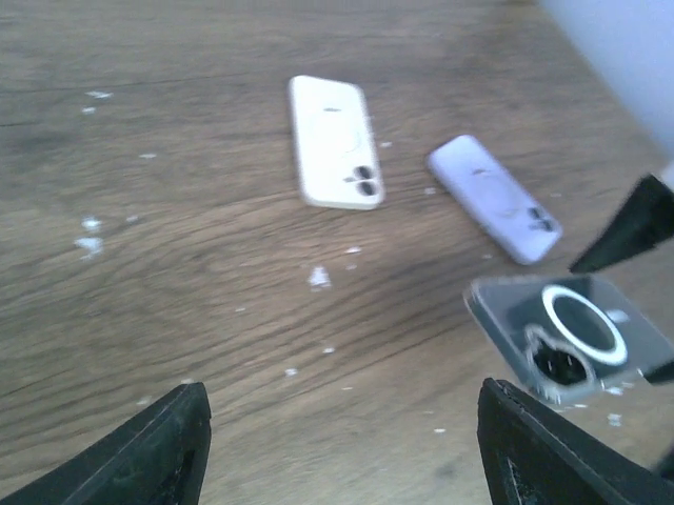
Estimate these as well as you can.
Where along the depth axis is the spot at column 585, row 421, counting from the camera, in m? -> 0.355 m
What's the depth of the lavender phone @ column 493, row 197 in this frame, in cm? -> 42.6 cm
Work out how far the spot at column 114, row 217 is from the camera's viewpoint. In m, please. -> 0.296 m
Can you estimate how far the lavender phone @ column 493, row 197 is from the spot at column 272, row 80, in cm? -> 25.5 cm
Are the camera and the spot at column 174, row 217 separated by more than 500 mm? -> No
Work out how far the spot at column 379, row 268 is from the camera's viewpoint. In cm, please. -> 35.4 cm
